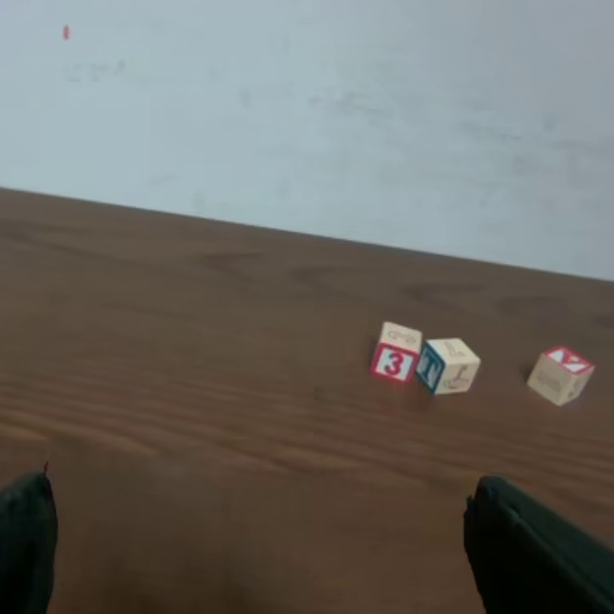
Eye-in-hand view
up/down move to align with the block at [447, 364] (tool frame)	down: 13.4 cm
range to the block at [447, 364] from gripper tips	32.1 cm
